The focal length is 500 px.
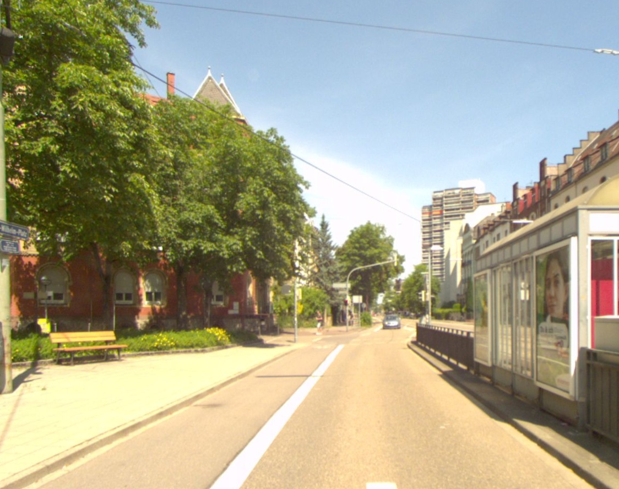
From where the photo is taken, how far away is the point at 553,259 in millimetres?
5985

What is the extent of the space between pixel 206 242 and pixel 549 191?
51126 millimetres

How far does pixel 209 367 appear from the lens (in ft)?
48.0

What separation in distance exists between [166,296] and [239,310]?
552 cm

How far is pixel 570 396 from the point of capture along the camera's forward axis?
5184mm

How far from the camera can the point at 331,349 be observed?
2270cm

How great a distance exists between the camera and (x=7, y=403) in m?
8.82

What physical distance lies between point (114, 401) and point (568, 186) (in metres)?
55.3

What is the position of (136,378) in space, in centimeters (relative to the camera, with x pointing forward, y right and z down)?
(1223, -413, 327)

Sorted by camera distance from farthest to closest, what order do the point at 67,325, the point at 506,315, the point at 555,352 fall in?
1. the point at 67,325
2. the point at 506,315
3. the point at 555,352

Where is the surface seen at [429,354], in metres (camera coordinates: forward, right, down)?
(17.49, 4.40, 3.98)

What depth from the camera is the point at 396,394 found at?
959 cm

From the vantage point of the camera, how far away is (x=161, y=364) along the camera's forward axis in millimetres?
15065

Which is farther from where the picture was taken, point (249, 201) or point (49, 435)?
point (249, 201)

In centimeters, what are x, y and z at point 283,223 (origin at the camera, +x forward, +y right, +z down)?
(2406, -109, -87)

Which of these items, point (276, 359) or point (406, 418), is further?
point (276, 359)

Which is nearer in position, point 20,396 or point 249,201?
point 20,396

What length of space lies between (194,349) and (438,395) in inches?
430

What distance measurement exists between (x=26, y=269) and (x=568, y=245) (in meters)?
33.7

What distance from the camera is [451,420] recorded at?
23.2ft

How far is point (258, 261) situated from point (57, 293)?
17.8 meters

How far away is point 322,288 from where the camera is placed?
47232 millimetres

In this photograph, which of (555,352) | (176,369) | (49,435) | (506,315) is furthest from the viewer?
(176,369)
